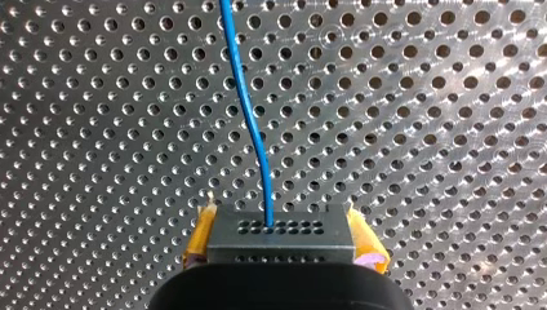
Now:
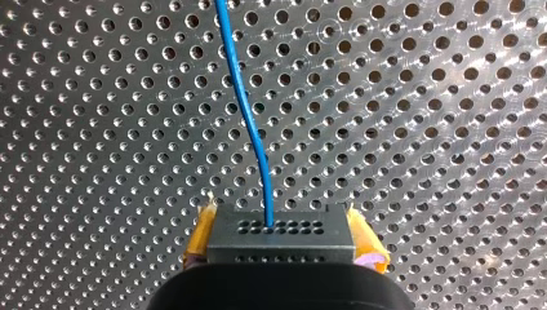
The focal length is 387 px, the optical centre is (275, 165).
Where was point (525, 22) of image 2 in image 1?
[525, 33]
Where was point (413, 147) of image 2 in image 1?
[411, 154]
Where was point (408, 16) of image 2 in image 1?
[410, 24]
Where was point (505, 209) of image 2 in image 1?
[501, 217]
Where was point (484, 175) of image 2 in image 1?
[481, 182]
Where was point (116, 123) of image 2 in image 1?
[116, 122]
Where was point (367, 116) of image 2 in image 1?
[366, 122]
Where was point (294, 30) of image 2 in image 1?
[297, 34]
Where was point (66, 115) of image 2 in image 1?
[66, 113]
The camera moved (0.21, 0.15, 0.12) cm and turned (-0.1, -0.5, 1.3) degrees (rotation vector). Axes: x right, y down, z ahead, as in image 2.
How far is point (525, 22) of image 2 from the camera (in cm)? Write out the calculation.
Match in image 1: (525, 33)
Lens distortion: small
Corrected for the turn = (525, 33) rotated by (0.1, 0.5, -1.3) degrees = (527, 26)
Disparity in y = 26 − 22 = 4 px, too small to triangulate
Depth ≈ 23.4 cm
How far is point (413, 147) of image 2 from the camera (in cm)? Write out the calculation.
Match in image 1: (411, 154)
Lens distortion: small
Corrected for the turn = (411, 154) rotated by (0.1, 0.5, -1.3) degrees = (415, 150)
Disparity in y = 150 − 147 = 3 px, too small to triangulate
Depth ≈ 27.9 cm
